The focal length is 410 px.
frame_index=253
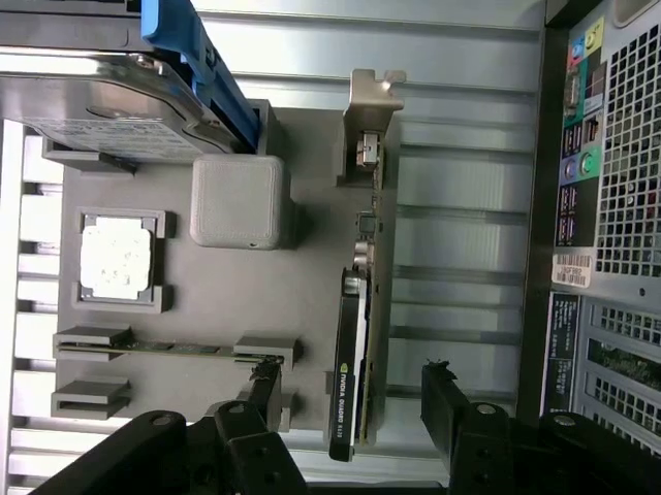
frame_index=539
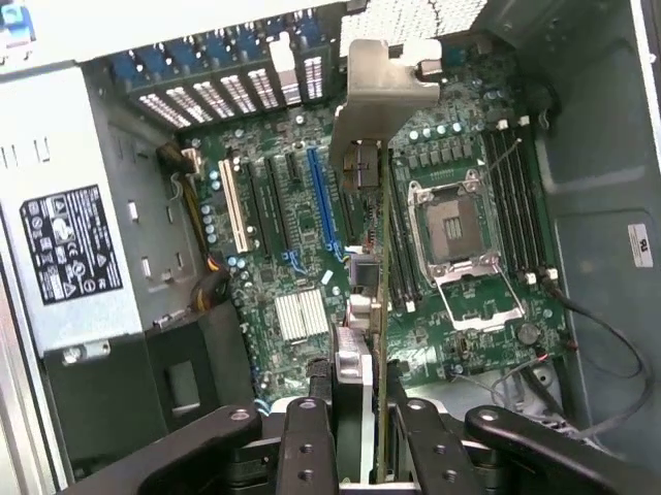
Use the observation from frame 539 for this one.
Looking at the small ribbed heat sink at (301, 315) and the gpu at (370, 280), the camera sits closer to the gpu.
